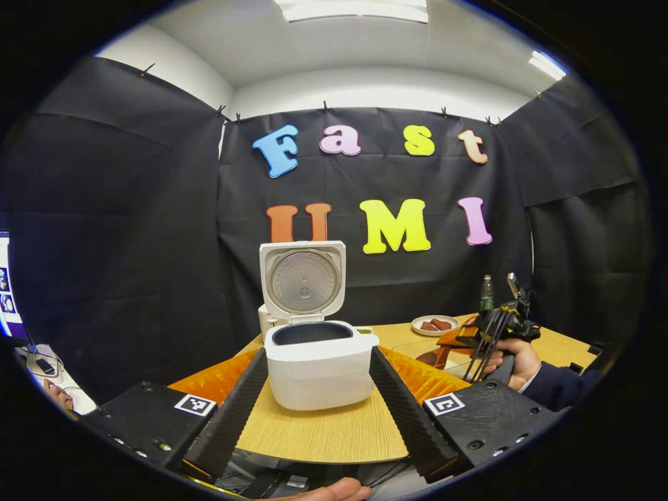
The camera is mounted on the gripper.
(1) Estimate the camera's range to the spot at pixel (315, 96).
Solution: 111.9 cm
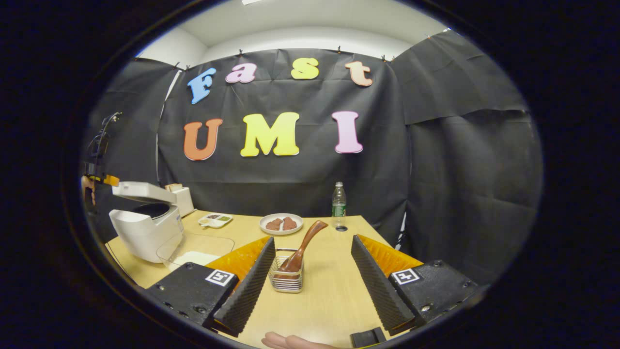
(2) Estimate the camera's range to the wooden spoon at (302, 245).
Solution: 31.0 cm
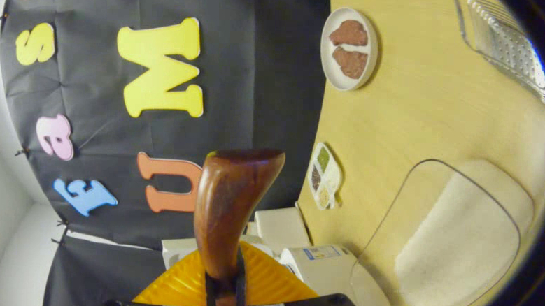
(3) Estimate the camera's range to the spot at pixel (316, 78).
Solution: 65.1 cm
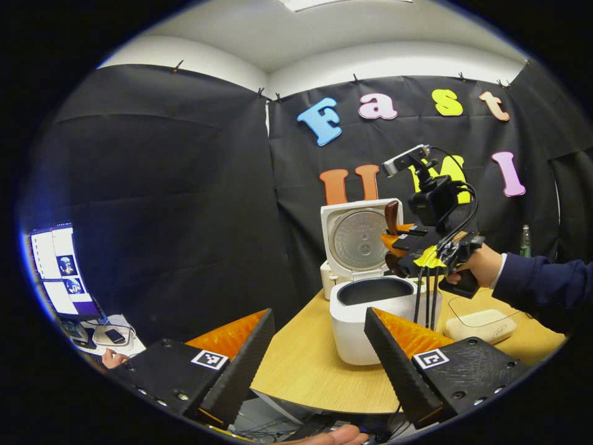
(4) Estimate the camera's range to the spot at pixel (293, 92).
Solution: 107.3 cm
